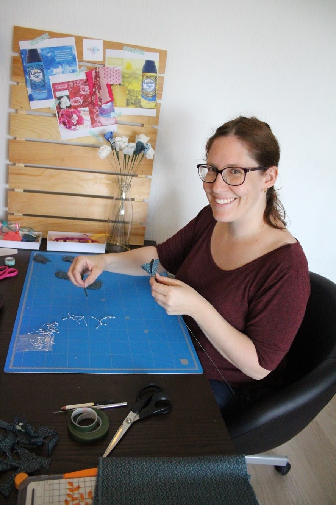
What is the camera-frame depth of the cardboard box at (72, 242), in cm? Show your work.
Opposite edges: (46, 241), (105, 244)
True size across the view ≈ 25.9 cm
Size in pixels = √((105 − 46)² + (244 − 241)²) = 59 px
Focal length ≈ 400 px
Distance from the camera = focal length × true size ÷ size in pixels = 400 × 25.9 ÷ 59 = 175.6 cm
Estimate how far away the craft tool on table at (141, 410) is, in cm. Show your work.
Opposite edges: (103, 455), (172, 406)
True size across the view ≈ 19.1 cm
Size in pixels = √((172 − 103)² + (455 − 406)²) = 85 px
Distance from the camera = focal length × true size ÷ size in pixels = 400 × 19.1 ÷ 85 = 89.9 cm
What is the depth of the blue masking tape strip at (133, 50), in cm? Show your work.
Opposite edges: (122, 47), (144, 53)
True size across the view ≈ 9.8 cm
Size in pixels = √((144 − 122)² + (53 − 47)²) = 23 px
Distance from the camera = focal length × true size ÷ size in pixels = 400 × 9.8 ÷ 23 = 170.4 cm
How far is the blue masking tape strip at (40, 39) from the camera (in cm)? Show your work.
Opposite edges: (29, 43), (48, 35)
True size across the view ≈ 8.6 cm
Size in pixels = √((48 − 29)² + (43 − 35)²) = 21 px
Distance from the camera = focal length × true size ÷ size in pixels = 400 × 8.6 ÷ 21 = 163.8 cm
